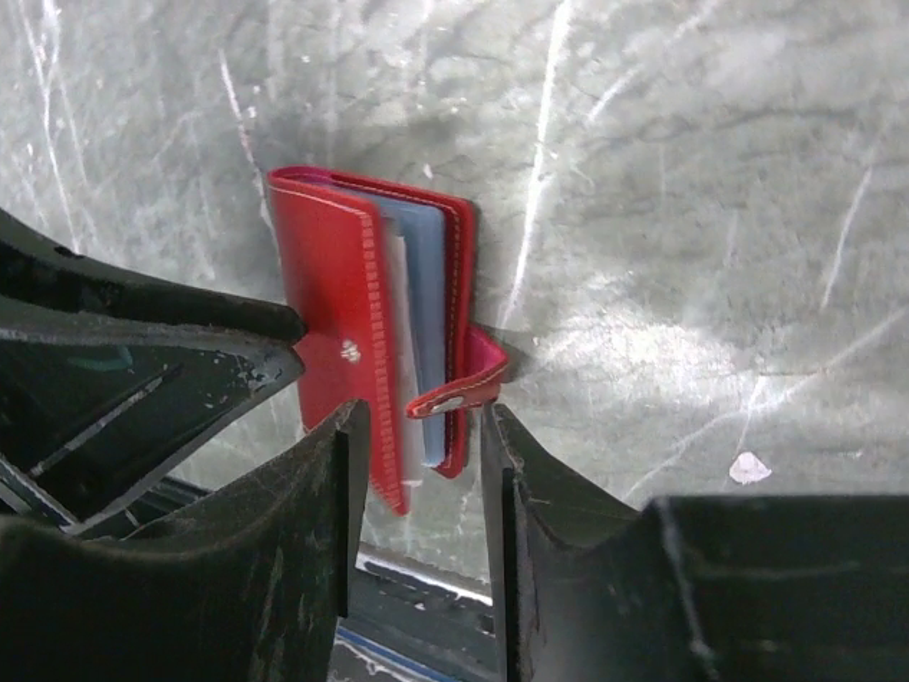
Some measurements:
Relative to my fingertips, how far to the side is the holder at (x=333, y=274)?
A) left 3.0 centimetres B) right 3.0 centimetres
A
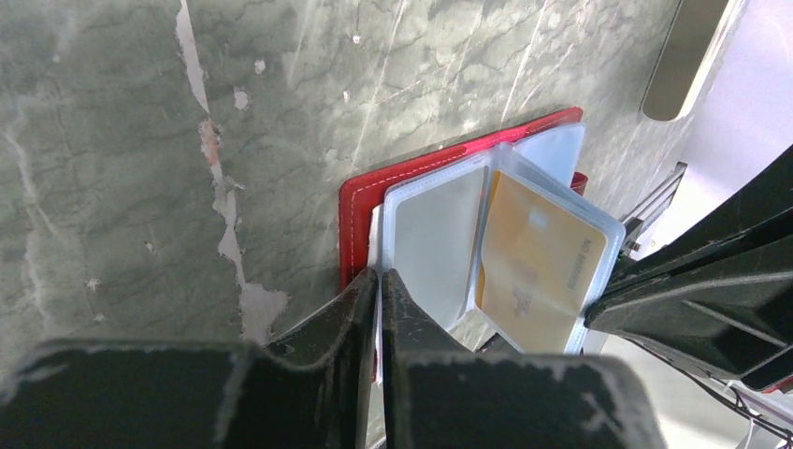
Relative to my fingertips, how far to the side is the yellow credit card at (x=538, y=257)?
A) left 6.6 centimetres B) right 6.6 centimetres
B
